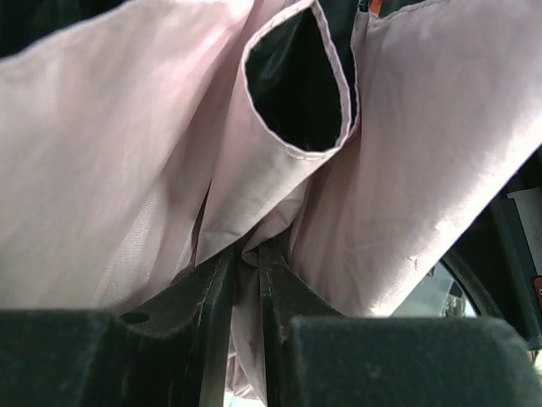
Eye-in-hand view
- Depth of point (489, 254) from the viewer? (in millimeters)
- approx. 126 mm
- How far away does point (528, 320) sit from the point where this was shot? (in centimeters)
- approx. 11.5 cm
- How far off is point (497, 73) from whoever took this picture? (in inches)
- approx. 3.5 in
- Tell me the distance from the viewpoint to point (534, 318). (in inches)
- approx. 4.5 in
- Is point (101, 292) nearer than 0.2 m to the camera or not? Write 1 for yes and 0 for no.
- 1
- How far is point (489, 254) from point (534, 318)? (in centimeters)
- approx. 2.2 cm
